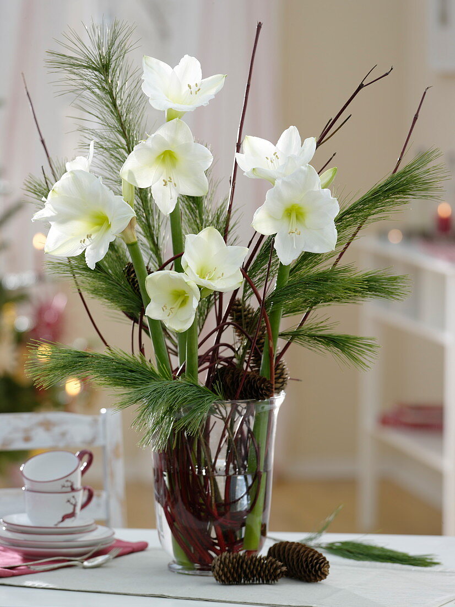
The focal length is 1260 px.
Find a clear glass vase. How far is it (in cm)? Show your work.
Pixel: (216, 485)
Edge pixels: (180, 572), (253, 401)
Span in the image = √((253 - 180)² + (572 - 401)²) = 186 px
True span ≈ 26.0 cm
Depth = focal length · true span / span in the image = 1260 · 26.0 / 186 = 176.1 cm
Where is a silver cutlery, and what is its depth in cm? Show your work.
Pixel: (81, 564)
Edge pixels: (31, 569), (120, 550)
Span in the image = √((120 - 31)² + (569 - 550)²) = 91 px
True span ≈ 13.5 cm
Depth = focal length · true span / span in the image = 1260 · 13.5 / 91 = 186.9 cm
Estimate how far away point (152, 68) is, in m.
1.696
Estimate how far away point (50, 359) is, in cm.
172.8
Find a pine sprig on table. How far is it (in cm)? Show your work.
Pixel: (363, 548)
Edge pixels: (271, 537), (440, 564)
Span in the image = √((440 - 271)² + (564 - 537)²) = 171 px
True span ≈ 26.4 cm
Depth = focal length · true span / span in the image = 1260 · 26.4 / 171 = 194.5 cm
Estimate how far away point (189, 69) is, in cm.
170.7
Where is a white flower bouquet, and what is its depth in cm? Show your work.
Pixel: (191, 268)
Edge pixels: (128, 26), (247, 548)
Span in the image = √((247 - 128)² + (548 - 26)²) = 535 px
True span ≈ 74.6 cm
Depth = focal length · true span / span in the image = 1260 · 74.6 / 535 = 175.7 cm
